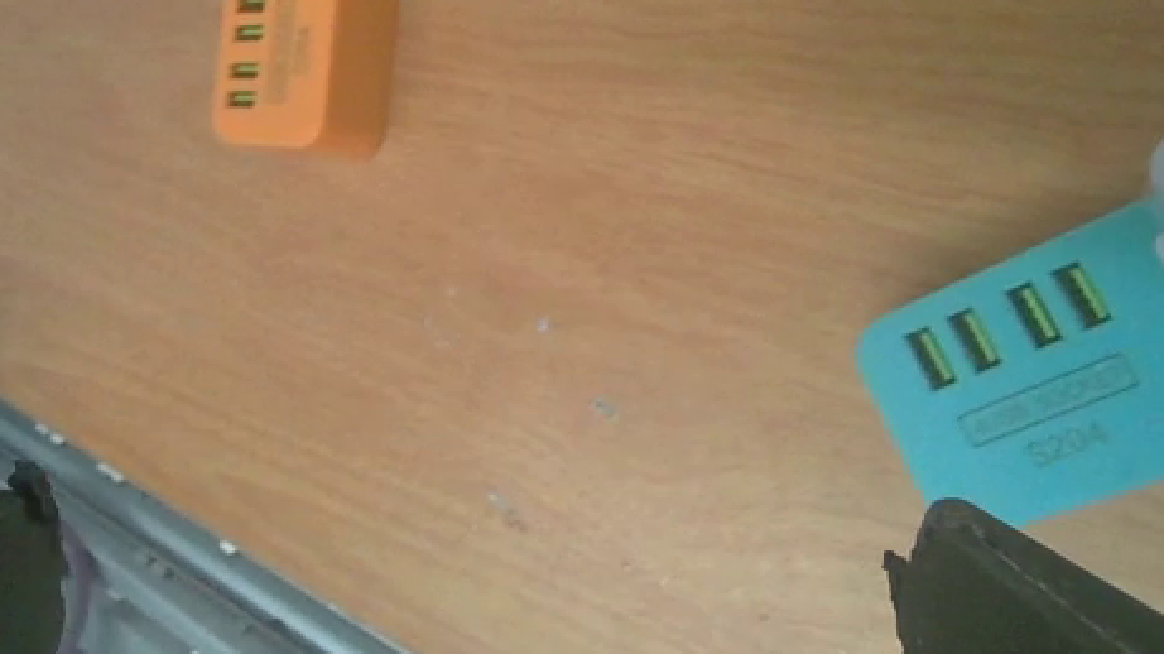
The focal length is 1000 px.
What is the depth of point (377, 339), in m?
0.324
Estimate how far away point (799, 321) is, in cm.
25.2
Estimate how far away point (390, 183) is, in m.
0.326
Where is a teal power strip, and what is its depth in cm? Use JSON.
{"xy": [1049, 385], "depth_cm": 19.5}
